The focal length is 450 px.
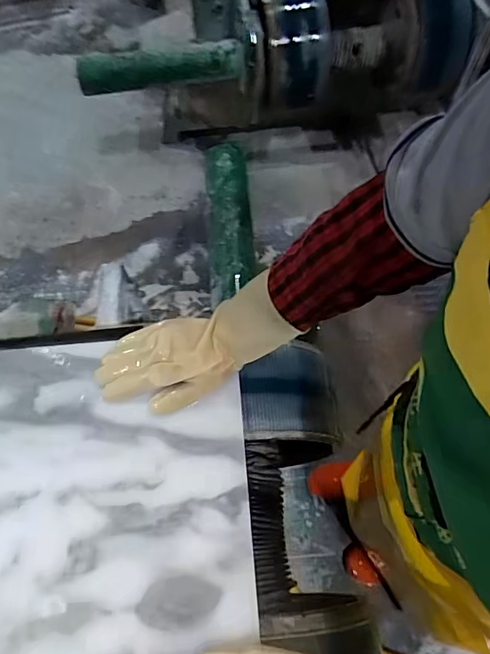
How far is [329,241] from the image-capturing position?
0.392 m

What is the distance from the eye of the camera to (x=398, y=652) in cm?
109.4

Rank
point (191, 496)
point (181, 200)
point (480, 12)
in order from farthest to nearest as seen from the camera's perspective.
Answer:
1. point (181, 200)
2. point (480, 12)
3. point (191, 496)

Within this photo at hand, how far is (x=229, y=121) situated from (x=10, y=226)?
93.5cm

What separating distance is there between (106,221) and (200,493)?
1.328 metres

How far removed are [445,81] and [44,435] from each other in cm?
121.6

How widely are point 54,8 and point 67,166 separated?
121.4 cm

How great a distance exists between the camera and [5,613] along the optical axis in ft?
1.563

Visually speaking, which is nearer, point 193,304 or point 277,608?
point 277,608

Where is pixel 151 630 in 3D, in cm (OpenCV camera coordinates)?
(-9.4, 30.3, 47.0)

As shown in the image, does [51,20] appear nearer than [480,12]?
No

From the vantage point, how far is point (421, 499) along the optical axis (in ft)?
1.410

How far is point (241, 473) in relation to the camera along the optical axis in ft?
1.750

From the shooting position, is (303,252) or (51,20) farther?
(51,20)

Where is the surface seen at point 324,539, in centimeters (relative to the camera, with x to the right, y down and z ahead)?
(20.0, 54.0, 120.3)

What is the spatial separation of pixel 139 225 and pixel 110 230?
10.7 centimetres

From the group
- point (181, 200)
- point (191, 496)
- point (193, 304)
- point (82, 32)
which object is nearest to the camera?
point (191, 496)

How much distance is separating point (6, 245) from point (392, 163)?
1.591 meters

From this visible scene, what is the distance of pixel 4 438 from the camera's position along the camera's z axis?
55.3 cm

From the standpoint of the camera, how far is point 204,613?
47.7 centimetres

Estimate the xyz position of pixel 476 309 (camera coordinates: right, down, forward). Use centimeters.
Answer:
(13.3, -1.1, 26.7)

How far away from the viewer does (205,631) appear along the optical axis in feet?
1.539

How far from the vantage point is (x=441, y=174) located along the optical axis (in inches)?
11.45
